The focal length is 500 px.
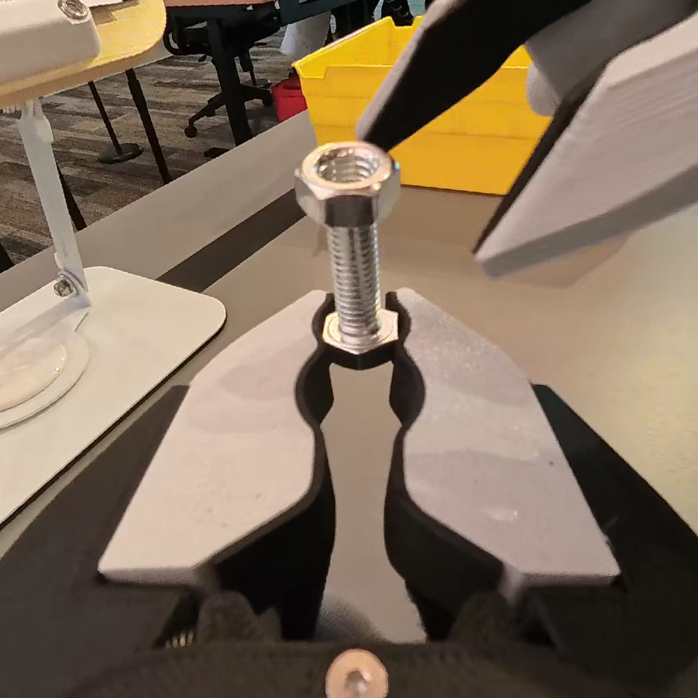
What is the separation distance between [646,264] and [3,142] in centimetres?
409.2

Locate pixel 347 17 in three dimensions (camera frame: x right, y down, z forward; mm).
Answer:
(-3, -1961, 2895)

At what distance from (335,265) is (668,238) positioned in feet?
1.14

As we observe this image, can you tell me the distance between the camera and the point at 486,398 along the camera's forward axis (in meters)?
0.09

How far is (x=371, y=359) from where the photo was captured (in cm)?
10.8

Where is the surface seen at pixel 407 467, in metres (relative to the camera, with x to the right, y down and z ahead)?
(0.009, 0.018, 0.077)

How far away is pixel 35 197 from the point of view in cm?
251.2

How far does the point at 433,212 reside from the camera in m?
0.42

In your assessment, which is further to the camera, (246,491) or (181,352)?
(181,352)

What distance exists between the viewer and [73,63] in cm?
23.8

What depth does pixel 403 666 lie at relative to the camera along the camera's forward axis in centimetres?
5.1

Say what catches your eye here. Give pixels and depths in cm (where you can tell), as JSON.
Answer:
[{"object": "yellow bin", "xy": [428, 130]}, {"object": "bolt", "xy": [354, 285], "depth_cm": 9.9}, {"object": "nut", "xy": [348, 182], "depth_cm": 8.8}]

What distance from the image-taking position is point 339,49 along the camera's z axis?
1.549 feet

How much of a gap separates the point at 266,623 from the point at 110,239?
1.215 ft

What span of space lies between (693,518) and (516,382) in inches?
6.42

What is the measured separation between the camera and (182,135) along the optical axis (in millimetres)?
3021
